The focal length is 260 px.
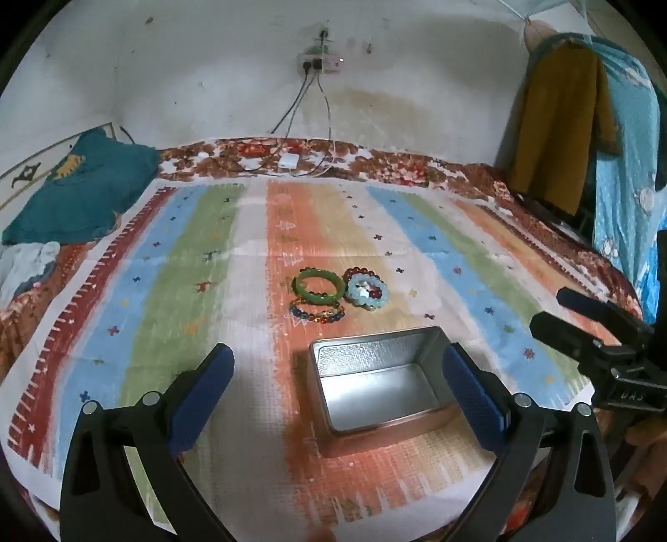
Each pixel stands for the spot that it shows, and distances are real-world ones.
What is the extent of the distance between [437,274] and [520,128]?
121.4 cm

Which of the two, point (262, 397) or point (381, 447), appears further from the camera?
point (262, 397)

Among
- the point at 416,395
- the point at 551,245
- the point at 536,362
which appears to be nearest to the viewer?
the point at 416,395

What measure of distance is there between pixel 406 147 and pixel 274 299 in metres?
1.106

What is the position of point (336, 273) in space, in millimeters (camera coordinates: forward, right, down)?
(429, -2, -3)

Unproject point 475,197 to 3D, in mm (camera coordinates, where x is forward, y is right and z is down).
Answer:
(1012, 630, -354)

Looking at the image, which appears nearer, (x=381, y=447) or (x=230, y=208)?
(x=381, y=447)

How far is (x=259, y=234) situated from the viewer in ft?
1.625

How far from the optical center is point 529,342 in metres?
0.335

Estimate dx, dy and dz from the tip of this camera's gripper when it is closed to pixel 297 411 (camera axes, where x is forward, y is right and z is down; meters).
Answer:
(0.099, -0.040, 0.101)

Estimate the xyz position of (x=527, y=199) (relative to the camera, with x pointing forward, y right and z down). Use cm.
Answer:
(103.9, 99.9, -39.9)

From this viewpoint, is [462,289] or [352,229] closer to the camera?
[462,289]

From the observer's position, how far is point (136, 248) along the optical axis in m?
0.395

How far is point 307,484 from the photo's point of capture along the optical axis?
0.167 metres

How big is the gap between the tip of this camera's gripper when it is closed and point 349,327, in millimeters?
209

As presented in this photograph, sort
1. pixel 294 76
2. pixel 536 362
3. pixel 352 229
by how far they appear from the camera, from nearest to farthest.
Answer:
pixel 536 362 < pixel 352 229 < pixel 294 76

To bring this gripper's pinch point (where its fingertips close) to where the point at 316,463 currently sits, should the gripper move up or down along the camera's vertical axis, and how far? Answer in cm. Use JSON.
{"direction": "down", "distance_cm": 13.6}

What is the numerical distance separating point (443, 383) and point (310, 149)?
1.021m

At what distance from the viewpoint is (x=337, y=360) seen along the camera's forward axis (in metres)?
0.250

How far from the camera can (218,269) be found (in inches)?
15.33

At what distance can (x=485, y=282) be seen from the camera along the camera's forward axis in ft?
1.575

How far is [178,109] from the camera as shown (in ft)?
2.571

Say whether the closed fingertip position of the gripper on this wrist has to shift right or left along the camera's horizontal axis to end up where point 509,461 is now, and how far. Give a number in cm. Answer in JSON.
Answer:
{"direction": "right", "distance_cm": 4.3}

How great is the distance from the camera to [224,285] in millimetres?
362

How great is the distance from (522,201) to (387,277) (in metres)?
1.117

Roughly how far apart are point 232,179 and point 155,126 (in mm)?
604

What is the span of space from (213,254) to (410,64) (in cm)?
117.2
